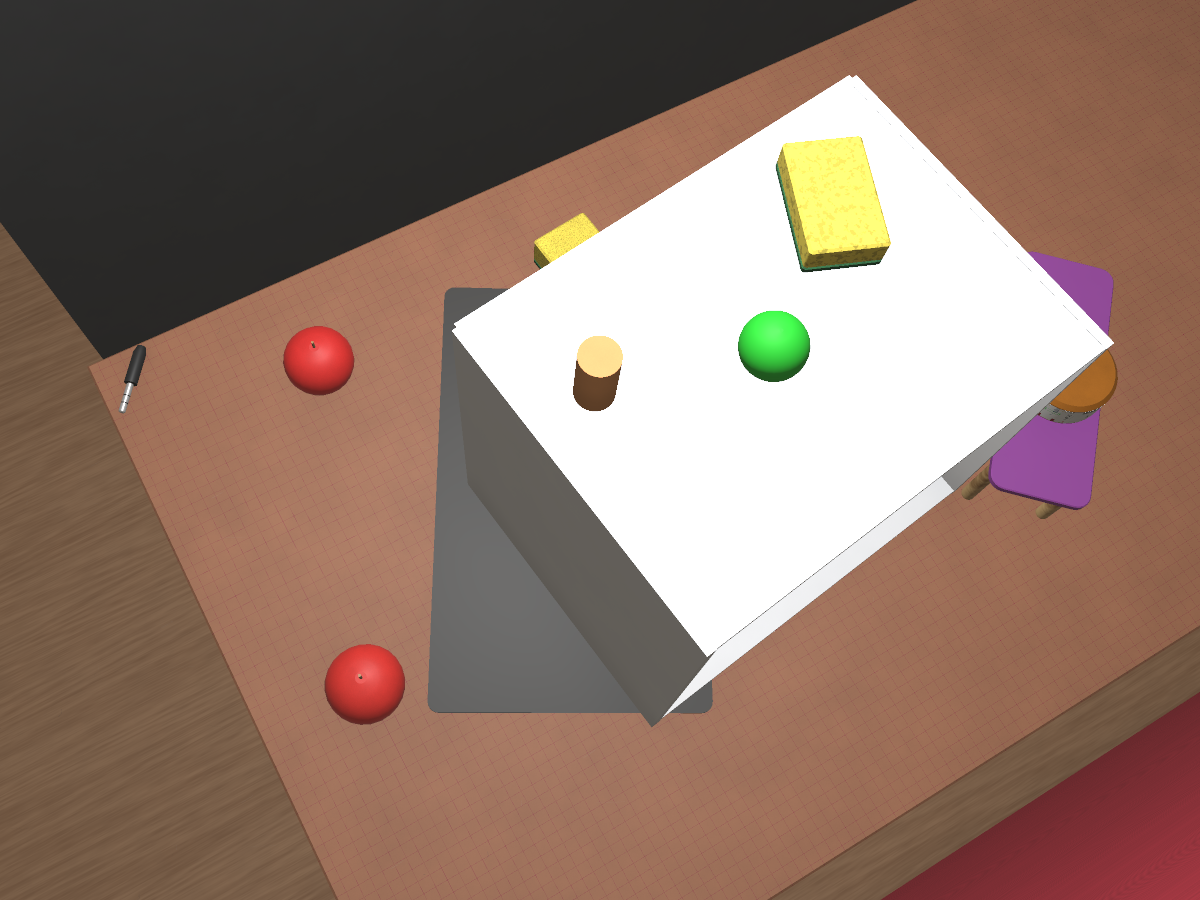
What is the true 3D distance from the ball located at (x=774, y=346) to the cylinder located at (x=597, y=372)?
0.121 metres
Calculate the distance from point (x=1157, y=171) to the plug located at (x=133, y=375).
1.089 metres
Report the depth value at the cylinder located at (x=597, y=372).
0.758 metres
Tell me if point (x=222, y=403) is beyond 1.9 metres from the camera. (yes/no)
no
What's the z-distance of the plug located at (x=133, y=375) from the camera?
1.130 metres
